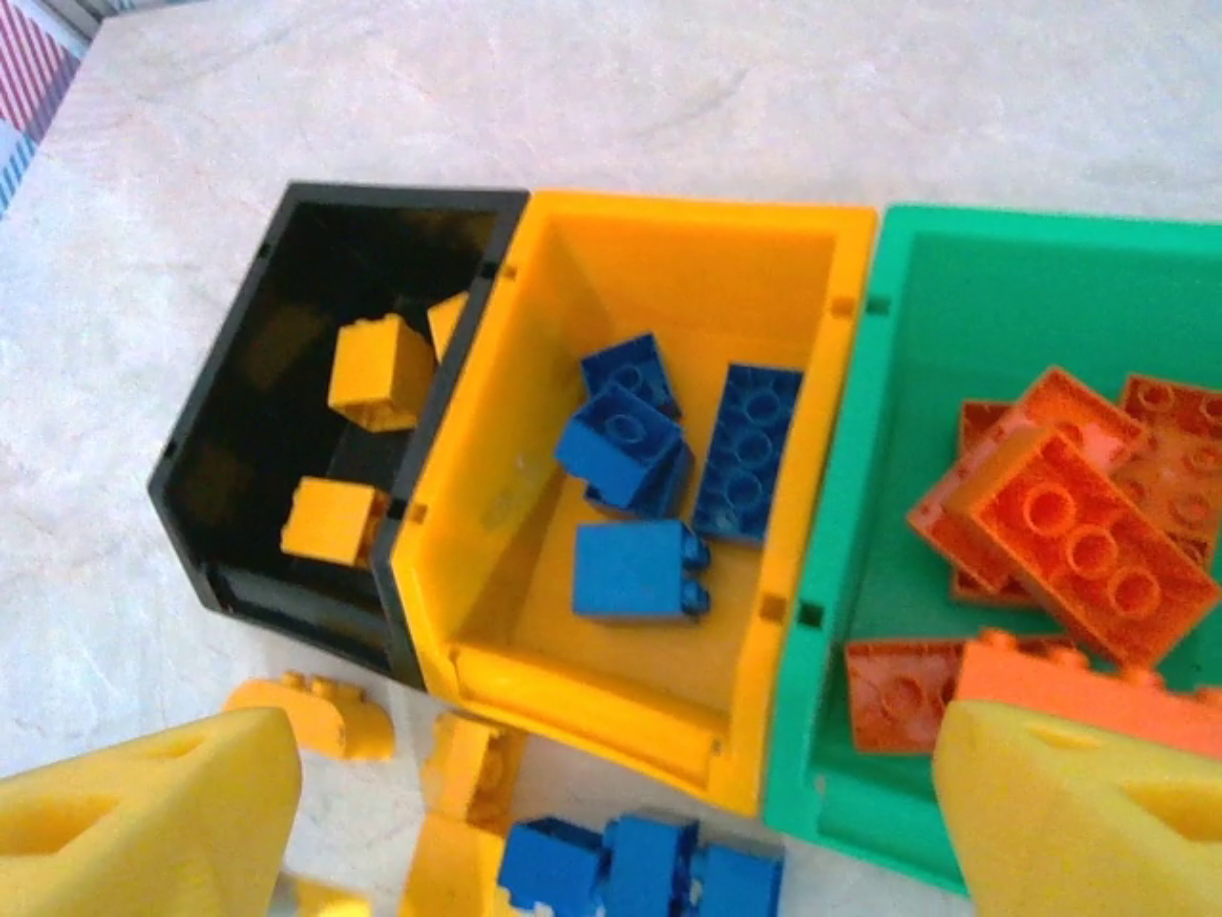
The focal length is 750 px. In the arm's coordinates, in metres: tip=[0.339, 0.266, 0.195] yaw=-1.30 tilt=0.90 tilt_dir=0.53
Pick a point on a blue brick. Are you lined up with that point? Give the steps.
Blue brick: pixel (617, 440)
Where the gripper would land, going straight down: (758, 761)
Error right in the picture ≈ -0.041 m
Error up in the picture ≈ 0.105 m
Picture right, in the arm's axes = (cos(yaw), sin(yaw)) = (cos(-1.30), sin(-1.30)) = (0.267, -0.964)
Picture up, in the arm's axes = (-sin(yaw), cos(yaw)) = (0.964, 0.267)
Move = error right × picture right + error up × picture up = -0.041 × (0.267, -0.964) + 0.105 × (0.964, 0.267) = (0.090, 0.068) m
Goal = tip + move = (0.339, 0.266) + (0.090, 0.068) = (0.429, 0.334) m
Distance to move = √(0.090² + 0.068²) = 0.113 m
Lined up (within 0.02 m)? 0.113 ≥ 0.02, so no
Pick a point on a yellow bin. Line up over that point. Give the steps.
Yellow bin: pixel (732, 281)
Where the gripper would land, going straight down: (758, 761)
Error right in the picture ≈ 0.005 m, ignoring height (the point only appears left of the landing spot because of the viewpoint)
Error up in the picture ≈ 0.152 m
Picture right, in the arm's axes = (cos(yaw), sin(yaw)) = (cos(-1.30), sin(-1.30)) = (0.267, -0.964)
Picture up, in the arm's axes = (-sin(yaw), cos(yaw)) = (0.964, 0.267)
Move = error right × picture right + error up × picture up = 0.005 × (0.267, -0.964) + 0.152 × (0.964, 0.267) = (0.148, 0.036) m
Goal = tip + move = (0.339, 0.266) + (0.148, 0.036) = (0.487, 0.302) m
Distance to move = √(0.148² + 0.036²) = 0.152 m
Lined up before the move (within 0.02 m)? 0.152 ≥ 0.02, so no
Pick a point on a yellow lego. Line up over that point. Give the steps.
Yellow lego: pixel (384, 367)
Where the gripper would land, going straight down: (758, 761)
Error right in the picture ≈ -0.149 m
Error up in the picture ≈ 0.160 m
Picture right, in the arm's axes = (cos(yaw), sin(yaw)) = (cos(-1.30), sin(-1.30)) = (0.267, -0.964)
Picture up, in the arm's axes = (-sin(yaw), cos(yaw)) = (0.964, 0.267)
Move = error right × picture right + error up × picture up = -0.149 × (0.267, -0.964) + 0.160 × (0.964, 0.267) = (0.114, 0.186) m
Goal = tip + move = (0.339, 0.266) + (0.114, 0.186) = (0.453, 0.452) m
Distance to move = √(0.114² + 0.186²) = 0.218 m
Lined up before the move (within 0.02 m)? 0.218 ≥ 0.02, so no
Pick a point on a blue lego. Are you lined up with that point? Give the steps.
Blue lego: pixel (736, 491)
Where the gripper would land, going straight down: (758, 761)
Error right in the picture ≈ -0.005 m
Error up in the picture ≈ 0.088 m
Picture right, in the arm's axes = (cos(yaw), sin(yaw)) = (cos(-1.30), sin(-1.30)) = (0.267, -0.964)
Picture up, in the arm's axes = (-sin(yaw), cos(yaw)) = (0.964, 0.267)
Move = error right × picture right + error up × picture up = -0.005 × (0.267, -0.964) + 0.088 × (0.964, 0.267) = (0.083, 0.028) m
Goal = tip + move = (0.339, 0.266) + (0.083, 0.028) = (0.422, 0.294) m
Distance to move = √(0.083² + 0.028²) = 0.088 m
Lined up (within 0.02 m)? 0.088 ≥ 0.02, so no
